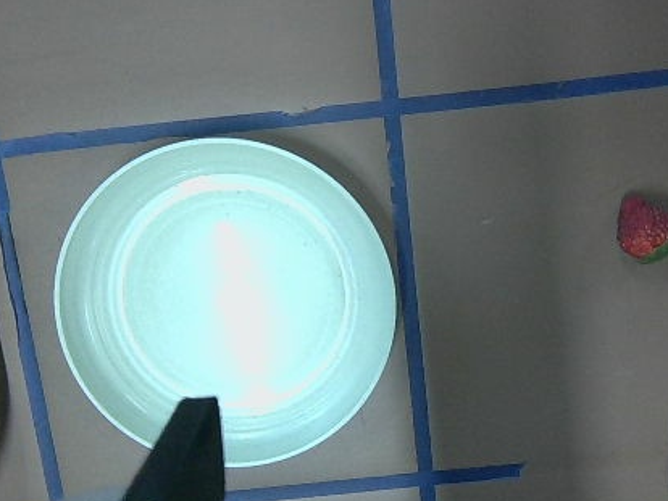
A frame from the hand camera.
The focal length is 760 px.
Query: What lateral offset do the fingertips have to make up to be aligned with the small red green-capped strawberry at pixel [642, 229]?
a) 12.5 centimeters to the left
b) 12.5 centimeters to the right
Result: b
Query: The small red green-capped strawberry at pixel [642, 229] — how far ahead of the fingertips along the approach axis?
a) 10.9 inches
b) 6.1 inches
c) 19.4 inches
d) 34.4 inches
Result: a
